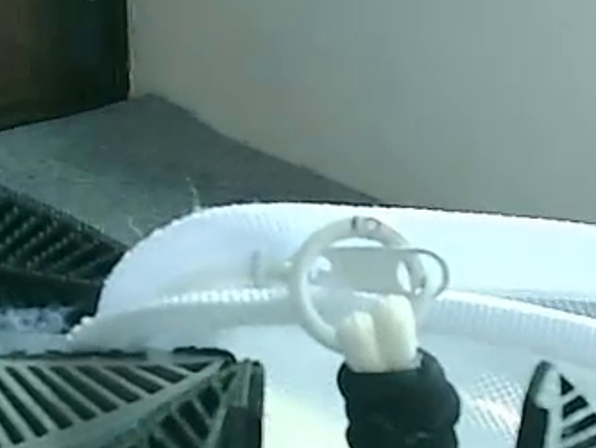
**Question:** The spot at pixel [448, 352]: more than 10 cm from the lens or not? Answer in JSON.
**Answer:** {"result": true}

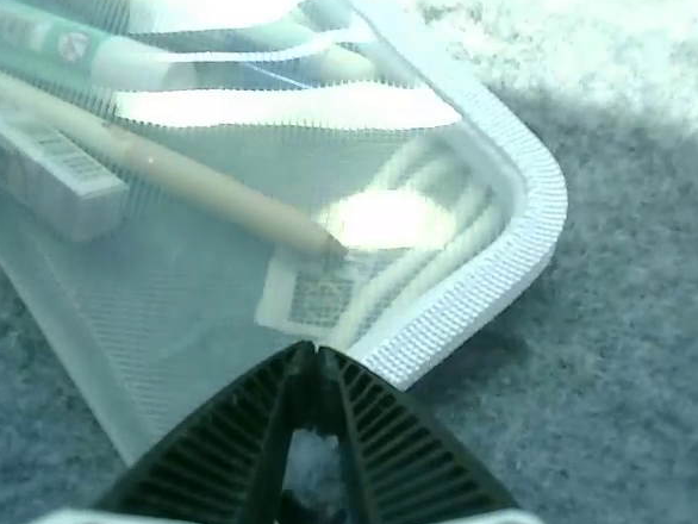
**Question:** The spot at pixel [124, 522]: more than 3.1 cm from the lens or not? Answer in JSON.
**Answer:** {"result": true}

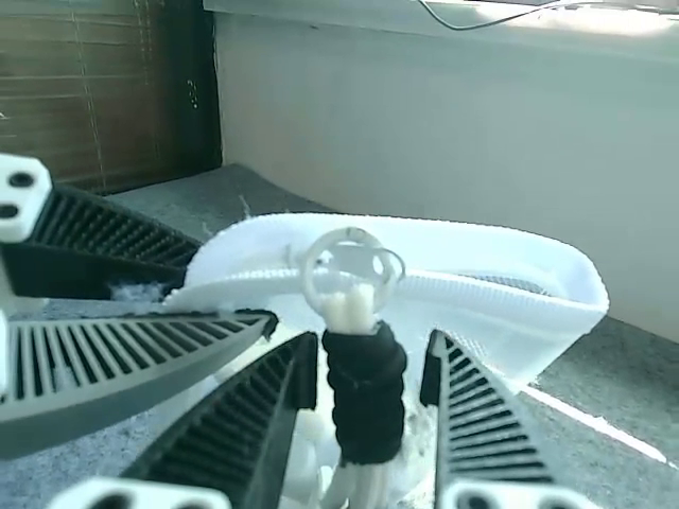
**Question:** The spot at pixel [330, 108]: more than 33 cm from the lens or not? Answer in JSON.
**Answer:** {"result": true}

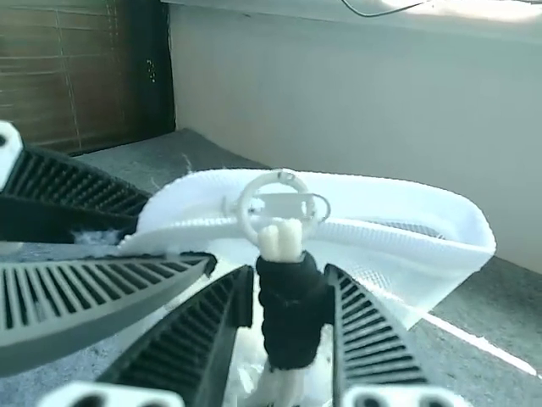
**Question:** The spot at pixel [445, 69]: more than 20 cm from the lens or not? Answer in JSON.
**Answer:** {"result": true}

